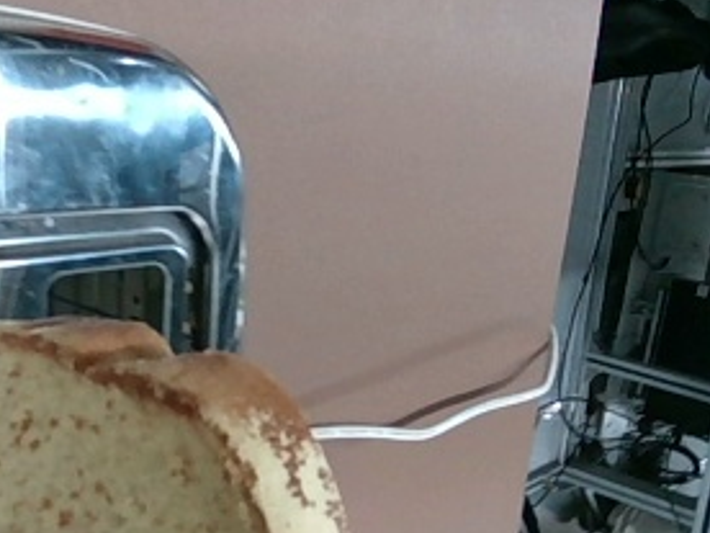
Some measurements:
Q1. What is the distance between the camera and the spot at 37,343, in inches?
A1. 6.7 inches, roughly.

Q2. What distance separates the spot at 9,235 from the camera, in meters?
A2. It's about 0.218 meters away.

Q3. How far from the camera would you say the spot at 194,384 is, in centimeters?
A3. Around 16.1 centimeters.

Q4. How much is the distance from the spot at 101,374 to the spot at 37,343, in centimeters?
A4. Close to 1.5 centimeters.

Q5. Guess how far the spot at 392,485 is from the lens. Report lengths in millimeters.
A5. That's 681 millimeters.

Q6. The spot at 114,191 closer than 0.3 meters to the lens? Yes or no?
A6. yes

